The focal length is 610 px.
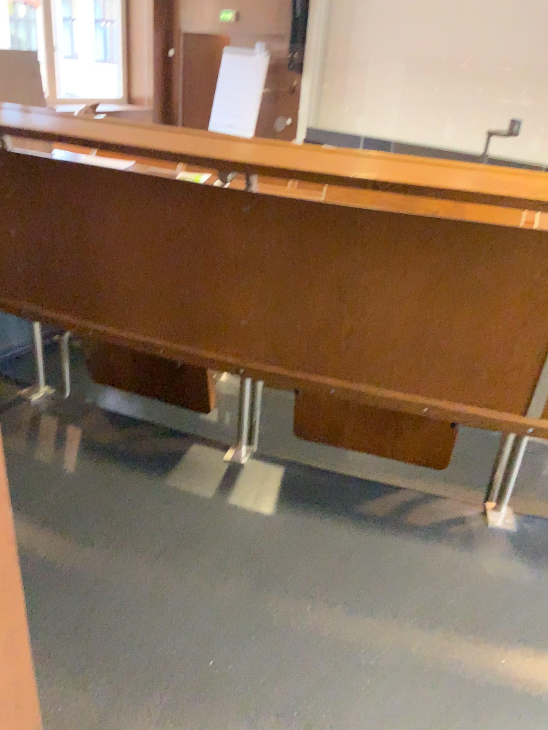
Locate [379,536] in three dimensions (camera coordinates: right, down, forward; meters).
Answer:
(0.24, 0.41, 1.39)

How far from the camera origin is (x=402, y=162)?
3.44 feet

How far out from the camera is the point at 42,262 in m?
1.52

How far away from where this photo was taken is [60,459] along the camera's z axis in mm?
1543

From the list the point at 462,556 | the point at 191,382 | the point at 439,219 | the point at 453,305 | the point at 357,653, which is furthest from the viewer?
the point at 191,382

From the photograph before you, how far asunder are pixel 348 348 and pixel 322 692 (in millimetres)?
669

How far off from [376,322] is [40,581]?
0.84 meters

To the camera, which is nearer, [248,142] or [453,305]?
[248,142]

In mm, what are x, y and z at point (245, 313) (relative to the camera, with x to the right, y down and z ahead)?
(-62, -98, 1373)

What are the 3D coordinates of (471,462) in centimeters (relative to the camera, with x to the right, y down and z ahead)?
(68, 36, 209)

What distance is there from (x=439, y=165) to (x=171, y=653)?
0.95 metres

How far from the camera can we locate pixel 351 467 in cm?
179

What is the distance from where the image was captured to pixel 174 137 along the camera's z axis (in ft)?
4.05

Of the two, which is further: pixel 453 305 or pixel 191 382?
pixel 191 382

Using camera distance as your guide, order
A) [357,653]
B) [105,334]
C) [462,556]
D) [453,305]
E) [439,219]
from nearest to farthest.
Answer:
[357,653]
[439,219]
[453,305]
[462,556]
[105,334]

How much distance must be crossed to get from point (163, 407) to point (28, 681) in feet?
4.44

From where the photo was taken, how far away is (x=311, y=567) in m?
1.28

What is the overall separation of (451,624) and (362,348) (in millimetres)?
577

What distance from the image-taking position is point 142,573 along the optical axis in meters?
1.22

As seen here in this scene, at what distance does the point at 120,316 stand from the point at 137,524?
1.65ft

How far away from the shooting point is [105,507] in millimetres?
1396

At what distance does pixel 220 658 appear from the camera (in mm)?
1037

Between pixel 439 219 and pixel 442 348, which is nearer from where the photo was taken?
pixel 439 219
